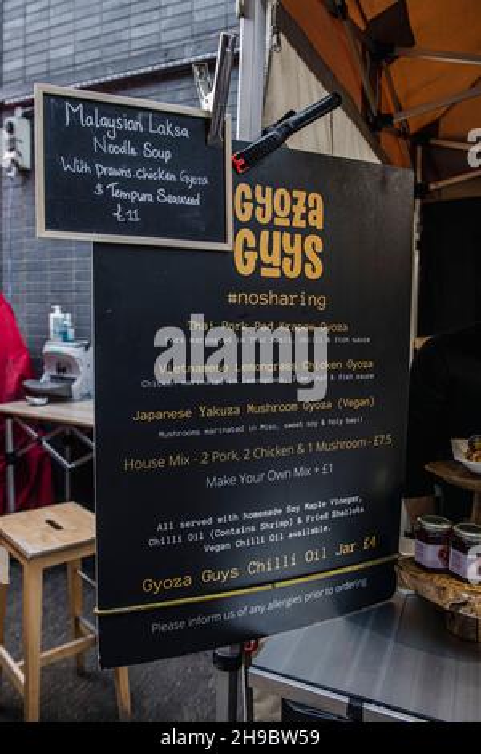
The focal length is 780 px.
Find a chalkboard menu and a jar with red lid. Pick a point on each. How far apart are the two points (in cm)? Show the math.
Chalkboard menu: pixel (257, 443), depth ≈ 124.0 cm
Jar with red lid: pixel (433, 543), depth ≈ 131.5 cm
Offset across the image ≈ 34.5 cm
Depth offset = 131.5 - 124.0 = 7.5 cm
Total distance = √(offset across the image² + depth offset²) = √(34.5² + 7.5²) = 35.3 cm
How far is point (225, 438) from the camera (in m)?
1.218
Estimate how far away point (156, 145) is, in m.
1.145
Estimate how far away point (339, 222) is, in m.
1.277
